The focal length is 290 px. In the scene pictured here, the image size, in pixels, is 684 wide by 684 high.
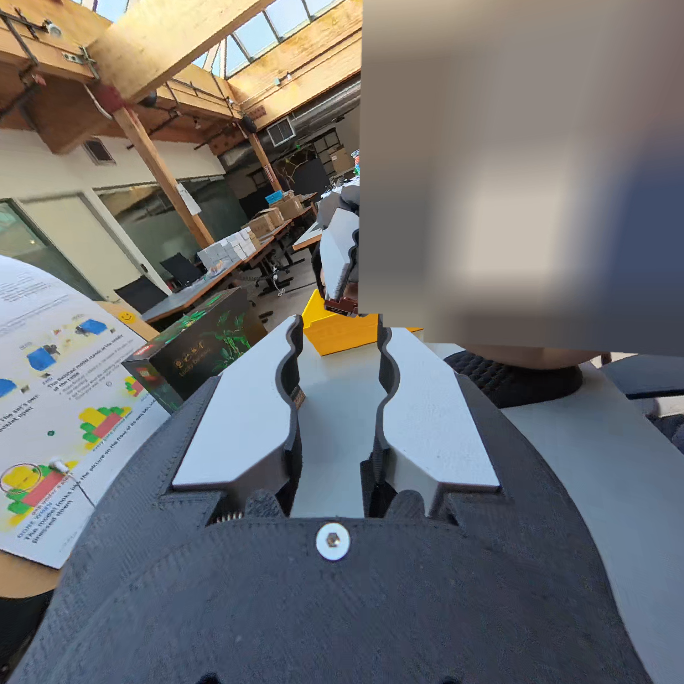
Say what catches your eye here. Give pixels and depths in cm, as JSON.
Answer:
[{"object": "brown assembly", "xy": [340, 305], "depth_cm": 16.2}, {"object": "printed sheet", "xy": [55, 407], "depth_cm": 35.3}, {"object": "yellow bin", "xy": [344, 335], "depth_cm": 66.4}, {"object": "dark lego box", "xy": [200, 355], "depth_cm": 39.7}]

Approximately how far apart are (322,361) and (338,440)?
0.255m

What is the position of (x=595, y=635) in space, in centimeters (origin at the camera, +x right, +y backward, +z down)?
(3.8, -4.3, 4.4)

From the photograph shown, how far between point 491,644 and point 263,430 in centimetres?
5.8

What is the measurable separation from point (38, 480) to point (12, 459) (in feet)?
0.111

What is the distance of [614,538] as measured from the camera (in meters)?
0.251

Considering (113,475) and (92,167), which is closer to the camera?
(113,475)

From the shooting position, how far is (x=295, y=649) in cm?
3.9

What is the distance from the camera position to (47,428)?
0.337 meters

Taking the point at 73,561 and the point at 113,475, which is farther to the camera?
the point at 113,475

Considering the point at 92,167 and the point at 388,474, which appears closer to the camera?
the point at 388,474

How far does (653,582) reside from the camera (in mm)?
223

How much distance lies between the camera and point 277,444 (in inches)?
2.81

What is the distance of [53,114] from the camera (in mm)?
3783

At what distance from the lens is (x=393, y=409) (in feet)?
0.266

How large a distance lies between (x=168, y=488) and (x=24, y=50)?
494.1 centimetres

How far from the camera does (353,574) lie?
0.046 metres

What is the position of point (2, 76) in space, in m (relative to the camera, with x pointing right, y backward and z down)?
(-3.783, -3.199, -2.961)
